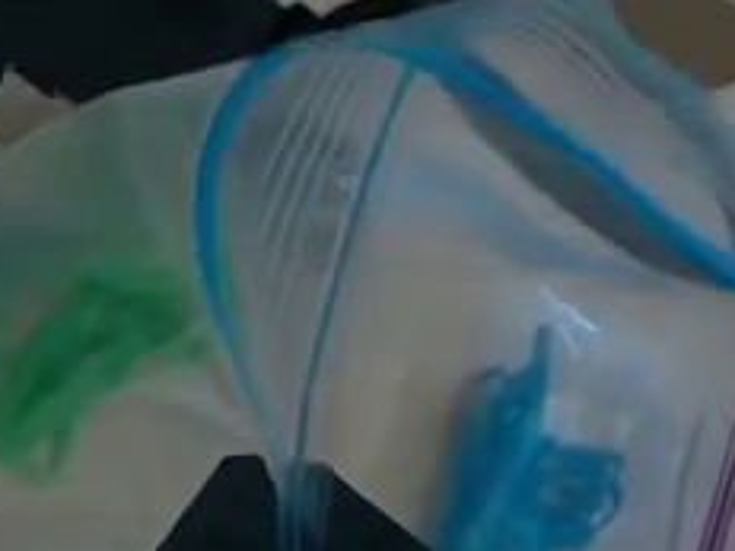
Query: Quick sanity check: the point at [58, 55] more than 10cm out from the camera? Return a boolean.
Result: true
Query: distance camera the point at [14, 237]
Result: ~29.8cm
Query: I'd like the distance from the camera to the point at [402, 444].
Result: ~40.4cm
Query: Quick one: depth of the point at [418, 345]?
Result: ~41.9cm
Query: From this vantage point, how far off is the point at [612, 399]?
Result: ~47.5cm
